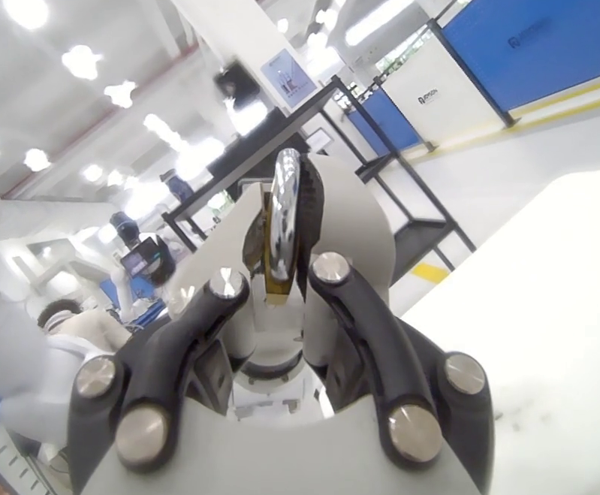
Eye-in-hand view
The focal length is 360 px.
1. Give me the depth of point (181, 25). In m, please.
About 4.26 metres.
2. Give me the depth of point (365, 64). In m, please.
About 5.82 metres.
3. Give me the depth of point (140, 128). In m, please.
About 5.31 metres.
4. Give me the depth of point (101, 182). In m, please.
About 5.77 metres.
5. Give me the depth of point (32, 494). In m, please.
About 2.58 metres.
6. Give me the depth of point (574, 251). In m, please.
About 0.48 metres.
7. depth of point (541, 60)
In m, please.
About 2.38 metres.
